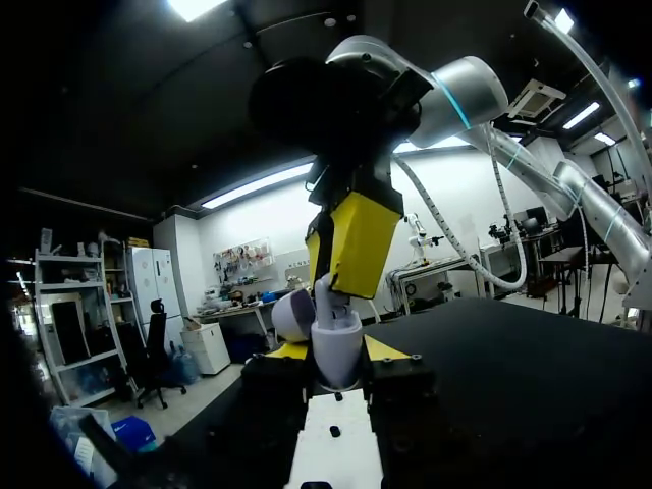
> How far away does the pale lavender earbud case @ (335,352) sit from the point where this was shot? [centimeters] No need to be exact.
The pale lavender earbud case @ (335,352) sits about 8cm away.
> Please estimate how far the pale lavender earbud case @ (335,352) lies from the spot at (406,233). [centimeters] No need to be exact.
Best guess: 317cm.
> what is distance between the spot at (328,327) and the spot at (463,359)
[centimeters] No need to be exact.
Roughly 32cm in a straight line.
